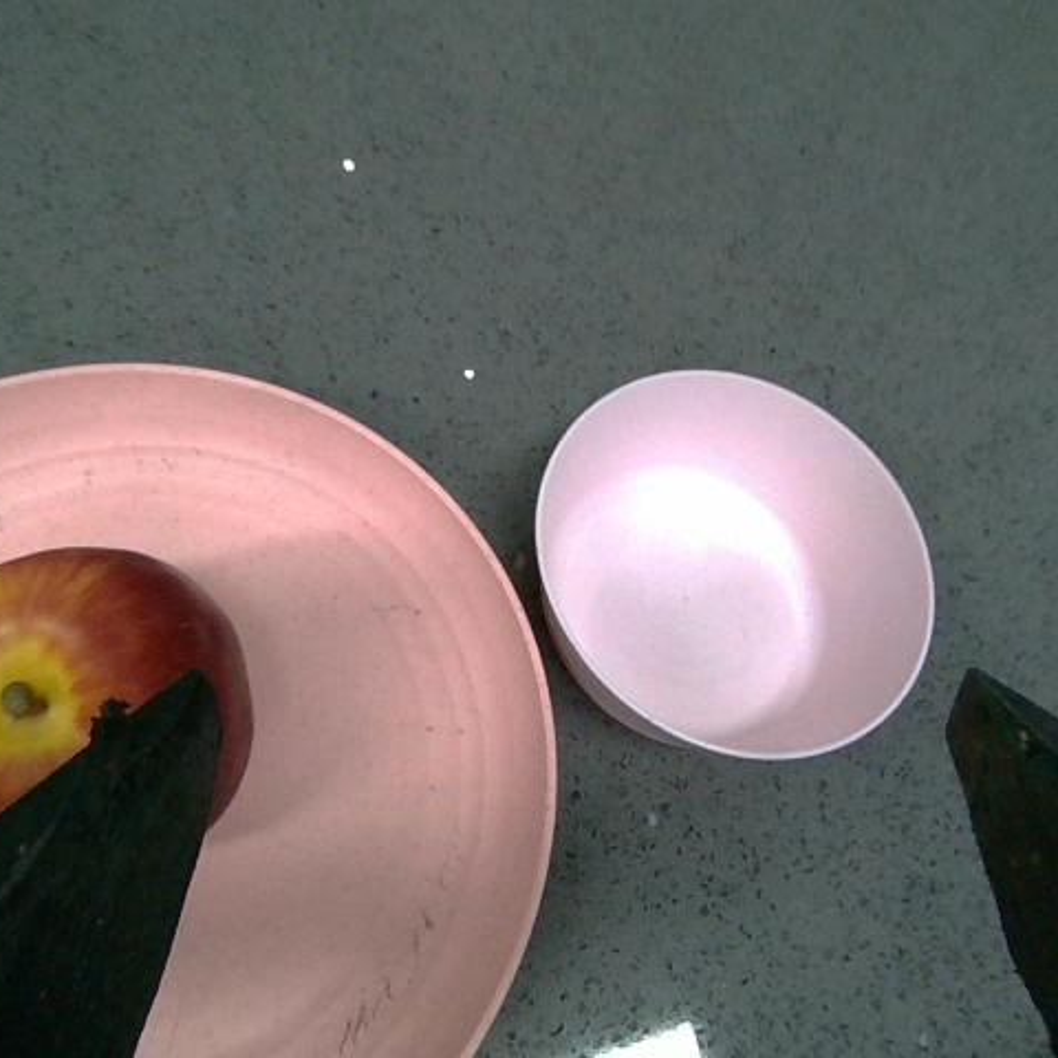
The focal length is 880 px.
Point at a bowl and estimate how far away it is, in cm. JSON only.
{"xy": [732, 549], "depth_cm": 29.8}
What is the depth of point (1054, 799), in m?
0.082
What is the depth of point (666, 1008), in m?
0.240
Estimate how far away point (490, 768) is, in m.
0.242
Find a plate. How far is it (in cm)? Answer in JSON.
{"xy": [371, 876], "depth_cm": 23.2}
